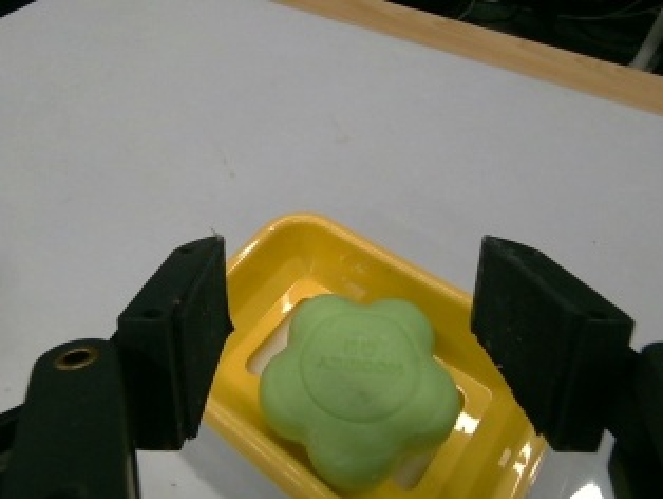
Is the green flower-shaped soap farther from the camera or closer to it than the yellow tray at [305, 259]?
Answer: closer
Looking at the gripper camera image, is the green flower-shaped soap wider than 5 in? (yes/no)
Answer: no
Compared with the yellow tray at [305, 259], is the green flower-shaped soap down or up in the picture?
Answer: down
